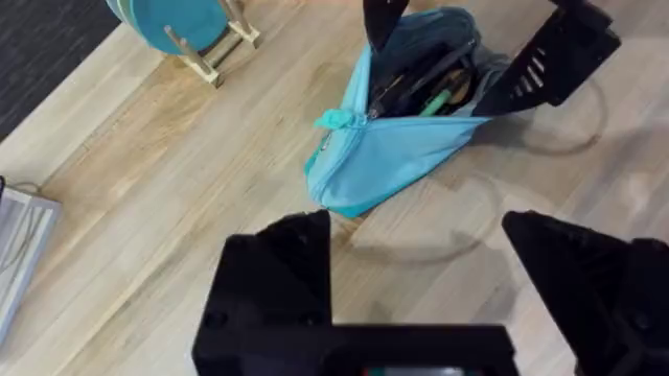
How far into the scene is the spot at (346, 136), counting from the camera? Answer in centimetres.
~31.2cm
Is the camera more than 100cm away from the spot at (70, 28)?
yes
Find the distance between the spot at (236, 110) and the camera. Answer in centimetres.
~44.0cm
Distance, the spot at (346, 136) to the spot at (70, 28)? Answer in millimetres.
~1786mm
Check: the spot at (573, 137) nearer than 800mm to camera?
yes
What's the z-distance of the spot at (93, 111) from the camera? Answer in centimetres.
~46.4cm
